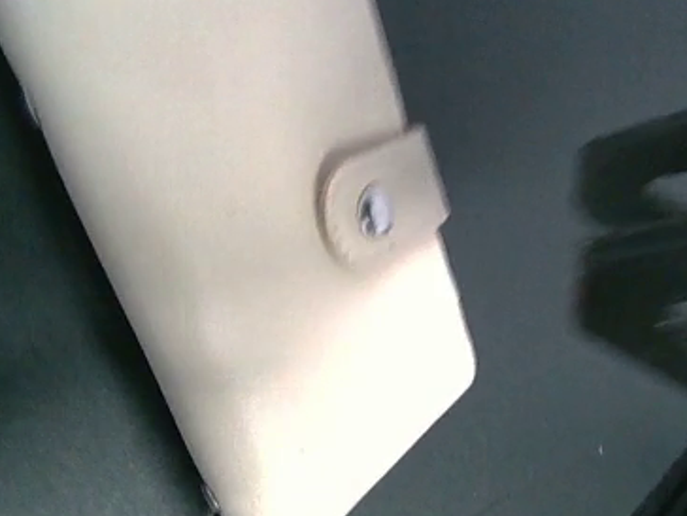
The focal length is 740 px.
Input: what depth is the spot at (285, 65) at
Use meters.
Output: Estimated at 0.140 m.
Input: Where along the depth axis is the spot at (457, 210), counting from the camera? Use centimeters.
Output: I'd estimate 20.2 cm.
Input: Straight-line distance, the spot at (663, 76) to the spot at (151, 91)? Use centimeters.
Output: About 25.4 cm, straight-line.
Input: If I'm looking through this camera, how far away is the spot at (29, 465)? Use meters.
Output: Around 0.120 m.
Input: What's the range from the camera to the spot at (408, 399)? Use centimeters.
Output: Roughly 15.8 cm from the viewpoint.
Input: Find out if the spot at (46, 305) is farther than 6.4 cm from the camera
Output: yes
